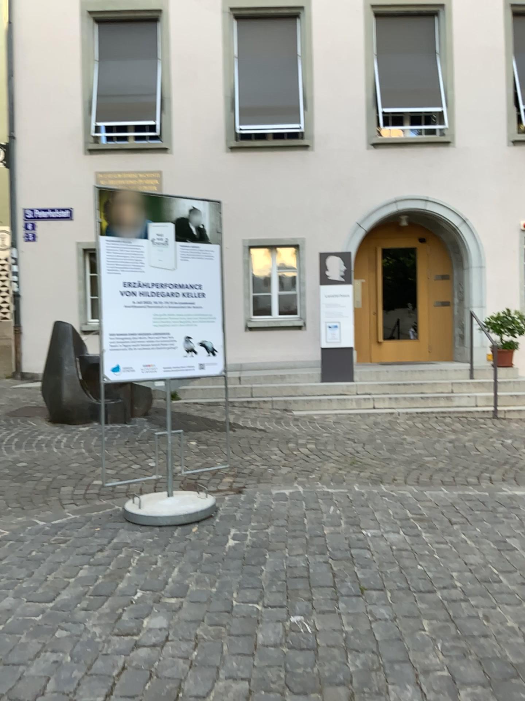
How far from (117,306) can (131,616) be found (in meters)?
2.03

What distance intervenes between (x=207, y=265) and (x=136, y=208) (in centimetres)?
64

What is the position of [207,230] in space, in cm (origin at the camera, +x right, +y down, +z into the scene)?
(-39, -82, 424)

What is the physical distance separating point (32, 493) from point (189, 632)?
8.09 ft

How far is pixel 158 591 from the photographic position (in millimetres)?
2812

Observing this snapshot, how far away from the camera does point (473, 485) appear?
16.1ft

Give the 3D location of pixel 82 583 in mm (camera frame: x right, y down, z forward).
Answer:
(-887, 1188, 2891)

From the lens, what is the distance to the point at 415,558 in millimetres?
3256

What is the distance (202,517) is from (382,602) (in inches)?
61.9

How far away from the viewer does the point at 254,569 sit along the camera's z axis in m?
3.09

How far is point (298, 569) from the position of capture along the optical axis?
3.09m

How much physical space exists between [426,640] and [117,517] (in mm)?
2215

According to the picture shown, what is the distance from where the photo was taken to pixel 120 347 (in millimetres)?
3934

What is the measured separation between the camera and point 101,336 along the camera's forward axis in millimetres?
3922

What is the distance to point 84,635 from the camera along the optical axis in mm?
2400

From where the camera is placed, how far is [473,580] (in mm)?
2992

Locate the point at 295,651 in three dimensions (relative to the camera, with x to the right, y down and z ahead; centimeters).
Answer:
(13, 121, 229)
